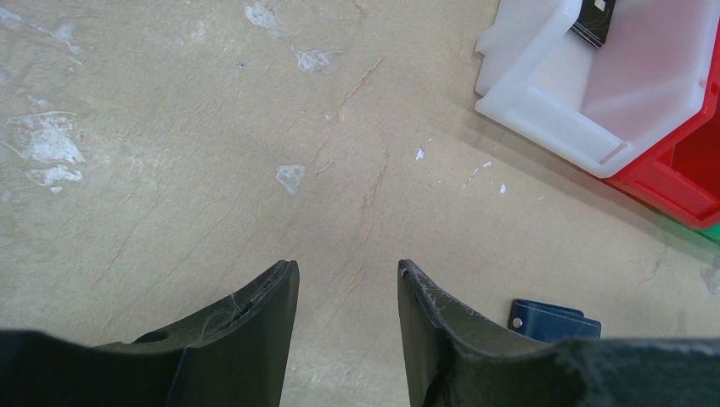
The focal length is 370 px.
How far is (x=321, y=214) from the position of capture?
21.3 cm

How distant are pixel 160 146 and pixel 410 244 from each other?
0.498ft

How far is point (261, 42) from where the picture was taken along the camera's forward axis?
0.202 meters

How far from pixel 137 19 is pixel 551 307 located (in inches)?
12.32

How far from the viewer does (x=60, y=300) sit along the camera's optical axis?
16.6 cm

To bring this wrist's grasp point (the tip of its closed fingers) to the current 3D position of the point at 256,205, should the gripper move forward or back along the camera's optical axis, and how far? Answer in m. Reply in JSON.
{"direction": "forward", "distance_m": 0.051}

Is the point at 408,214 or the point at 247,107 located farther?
the point at 408,214

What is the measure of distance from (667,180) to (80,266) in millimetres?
370

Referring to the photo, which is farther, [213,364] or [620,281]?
[620,281]

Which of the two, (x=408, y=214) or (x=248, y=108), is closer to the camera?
(x=248, y=108)

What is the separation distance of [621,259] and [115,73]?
15.01 inches

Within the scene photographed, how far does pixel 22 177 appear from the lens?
0.162 m

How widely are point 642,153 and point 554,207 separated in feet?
0.217

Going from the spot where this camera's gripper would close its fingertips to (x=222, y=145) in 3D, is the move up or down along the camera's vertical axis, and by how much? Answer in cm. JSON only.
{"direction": "up", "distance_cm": 5.8}

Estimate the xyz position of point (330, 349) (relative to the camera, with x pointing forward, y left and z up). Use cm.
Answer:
(21.3, 2.0, -8.4)

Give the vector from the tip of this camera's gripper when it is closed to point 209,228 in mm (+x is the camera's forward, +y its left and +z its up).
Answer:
(42, 74, 14)

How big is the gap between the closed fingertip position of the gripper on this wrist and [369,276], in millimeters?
78

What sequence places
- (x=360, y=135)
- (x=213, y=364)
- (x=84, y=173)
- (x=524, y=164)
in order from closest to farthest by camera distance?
1. (x=213, y=364)
2. (x=84, y=173)
3. (x=360, y=135)
4. (x=524, y=164)

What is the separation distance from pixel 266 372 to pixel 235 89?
151 millimetres

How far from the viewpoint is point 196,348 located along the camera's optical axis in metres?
0.061

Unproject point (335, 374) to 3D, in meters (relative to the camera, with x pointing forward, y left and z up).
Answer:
(0.214, 0.018, -0.099)

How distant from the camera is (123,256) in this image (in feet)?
0.577

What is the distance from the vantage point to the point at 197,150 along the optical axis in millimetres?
189

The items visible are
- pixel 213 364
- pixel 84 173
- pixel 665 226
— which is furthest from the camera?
pixel 665 226

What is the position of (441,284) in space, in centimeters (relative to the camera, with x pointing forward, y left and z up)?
(24.2, -5.1, -5.1)

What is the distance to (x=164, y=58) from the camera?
18.4 centimetres

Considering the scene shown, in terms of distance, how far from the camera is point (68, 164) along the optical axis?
0.168 metres
